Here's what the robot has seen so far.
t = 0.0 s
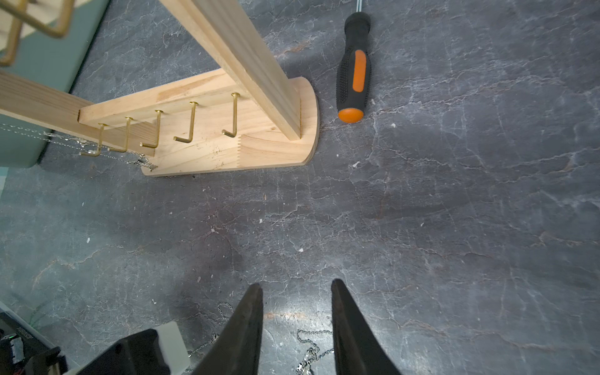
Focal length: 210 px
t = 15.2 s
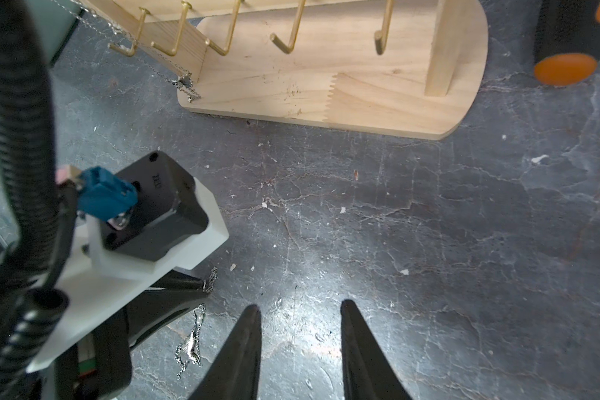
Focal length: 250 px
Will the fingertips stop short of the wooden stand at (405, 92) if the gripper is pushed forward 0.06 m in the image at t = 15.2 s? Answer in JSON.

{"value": true}

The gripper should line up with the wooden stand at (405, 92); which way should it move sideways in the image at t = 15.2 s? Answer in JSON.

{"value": "right"}

